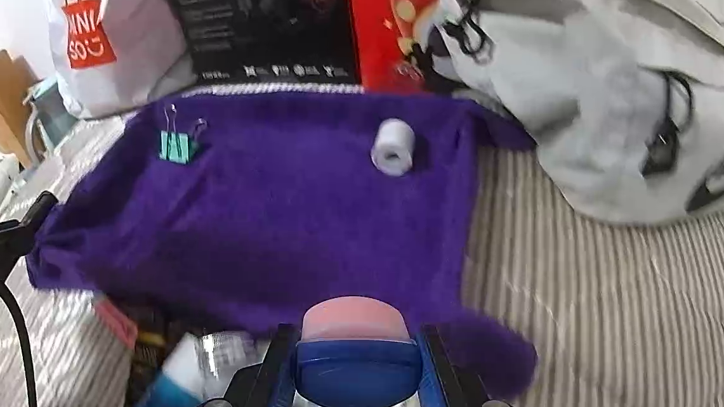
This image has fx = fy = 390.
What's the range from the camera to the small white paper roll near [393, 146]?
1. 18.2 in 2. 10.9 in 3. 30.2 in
2
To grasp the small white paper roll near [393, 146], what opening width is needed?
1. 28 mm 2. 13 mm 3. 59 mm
1
